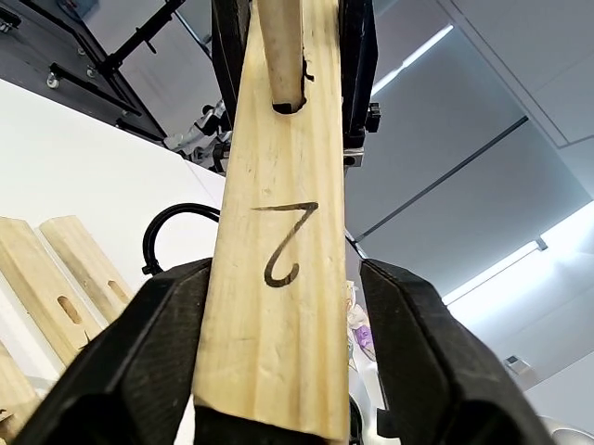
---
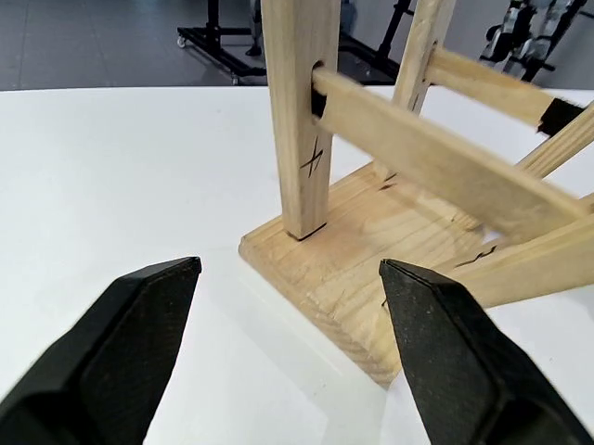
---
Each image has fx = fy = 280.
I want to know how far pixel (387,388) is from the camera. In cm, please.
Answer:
17.8
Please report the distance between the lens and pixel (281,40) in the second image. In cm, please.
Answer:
13.4
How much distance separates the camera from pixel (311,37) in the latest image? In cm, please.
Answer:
13.7
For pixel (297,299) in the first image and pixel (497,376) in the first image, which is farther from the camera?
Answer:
pixel (297,299) in the first image
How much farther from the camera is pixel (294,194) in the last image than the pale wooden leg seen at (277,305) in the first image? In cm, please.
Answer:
12.1
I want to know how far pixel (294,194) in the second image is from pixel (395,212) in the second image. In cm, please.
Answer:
12.6
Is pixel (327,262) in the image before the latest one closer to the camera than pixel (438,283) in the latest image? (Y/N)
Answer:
N
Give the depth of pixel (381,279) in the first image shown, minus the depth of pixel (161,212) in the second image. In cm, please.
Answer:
-16.5
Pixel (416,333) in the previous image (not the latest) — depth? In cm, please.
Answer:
6.2
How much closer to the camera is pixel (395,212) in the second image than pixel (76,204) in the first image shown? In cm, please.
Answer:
10.3
